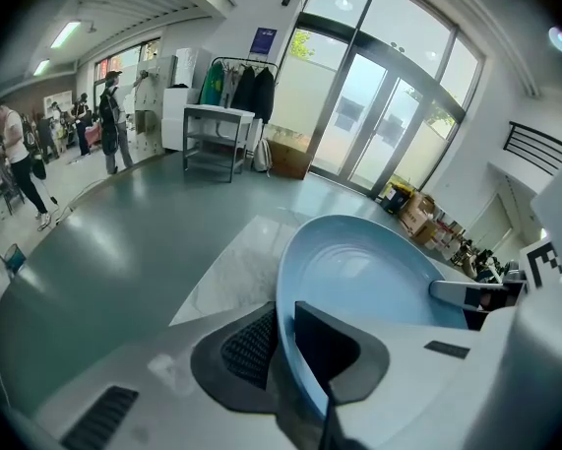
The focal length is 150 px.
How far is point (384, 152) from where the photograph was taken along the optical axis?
2174mm

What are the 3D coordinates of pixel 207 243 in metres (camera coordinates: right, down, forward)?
(-0.489, 0.122, 0.924)

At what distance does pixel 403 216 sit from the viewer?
2289mm

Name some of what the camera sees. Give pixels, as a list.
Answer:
- bowl (361, 273)

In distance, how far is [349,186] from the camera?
2654 millimetres

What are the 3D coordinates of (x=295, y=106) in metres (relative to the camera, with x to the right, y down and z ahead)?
(0.224, -1.893, 2.021)

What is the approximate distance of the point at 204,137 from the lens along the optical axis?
1.472 meters

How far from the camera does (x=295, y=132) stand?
89.17 inches

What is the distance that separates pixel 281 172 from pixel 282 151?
12.75 inches

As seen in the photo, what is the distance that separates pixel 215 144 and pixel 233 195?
1.065 m

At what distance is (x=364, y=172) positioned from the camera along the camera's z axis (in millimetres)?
2470

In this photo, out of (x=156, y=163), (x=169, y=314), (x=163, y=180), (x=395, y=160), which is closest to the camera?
(x=169, y=314)

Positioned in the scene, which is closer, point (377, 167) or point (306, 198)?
point (306, 198)

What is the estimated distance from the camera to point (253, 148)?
1.997m

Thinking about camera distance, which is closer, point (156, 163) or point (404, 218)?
point (156, 163)

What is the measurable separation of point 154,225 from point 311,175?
2.334 m

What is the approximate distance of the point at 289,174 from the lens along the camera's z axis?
2235 mm

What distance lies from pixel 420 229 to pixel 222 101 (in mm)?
3588
